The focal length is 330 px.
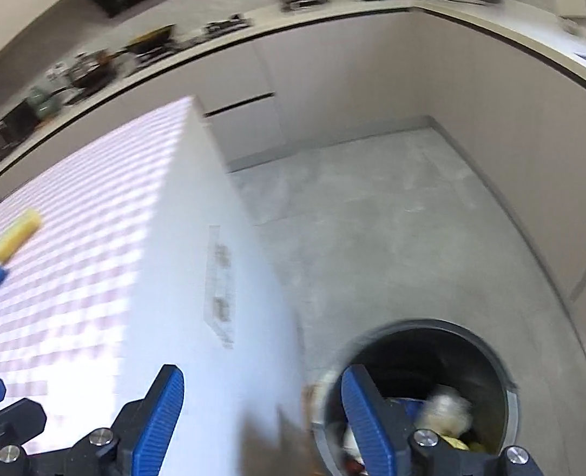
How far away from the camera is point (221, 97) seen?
163.7 centimetres

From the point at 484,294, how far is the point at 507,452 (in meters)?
1.209

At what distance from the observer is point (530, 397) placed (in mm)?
773

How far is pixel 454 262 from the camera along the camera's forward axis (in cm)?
120.3

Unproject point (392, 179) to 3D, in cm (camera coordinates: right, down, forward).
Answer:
(49.8, -30.0, 161.0)

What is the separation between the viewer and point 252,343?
0.579m

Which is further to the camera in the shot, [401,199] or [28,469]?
[401,199]

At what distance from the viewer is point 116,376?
20.2cm

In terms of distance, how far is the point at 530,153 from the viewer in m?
0.962

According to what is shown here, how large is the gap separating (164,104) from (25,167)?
42.60 inches

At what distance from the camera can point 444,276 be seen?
1170 mm

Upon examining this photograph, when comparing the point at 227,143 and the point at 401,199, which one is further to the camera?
the point at 227,143

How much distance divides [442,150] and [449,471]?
1.896 meters

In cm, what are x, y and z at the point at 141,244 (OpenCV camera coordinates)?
(-14.7, 0.3, 30.0)

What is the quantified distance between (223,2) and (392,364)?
2.170m

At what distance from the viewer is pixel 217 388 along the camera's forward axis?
0.382 meters

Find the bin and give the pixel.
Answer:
(415, 410)

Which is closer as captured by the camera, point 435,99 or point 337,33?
point 337,33
